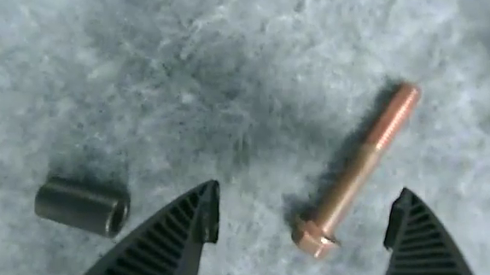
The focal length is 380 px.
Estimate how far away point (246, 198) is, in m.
0.158
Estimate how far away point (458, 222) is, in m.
0.145
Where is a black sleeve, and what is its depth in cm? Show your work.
Pixel: (84, 206)
Edges: (39, 188), (127, 215)
Apparent span = √((127 − 39)² + (215 − 188)²) = 92 px
Actual span ≈ 3.7 cm
Depth = focal length × actual span ÷ apparent span = 380 × 3.7 ÷ 92 = 15.3 cm
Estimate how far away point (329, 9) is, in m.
0.156
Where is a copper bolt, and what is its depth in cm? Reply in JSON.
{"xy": [353, 172], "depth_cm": 14.6}
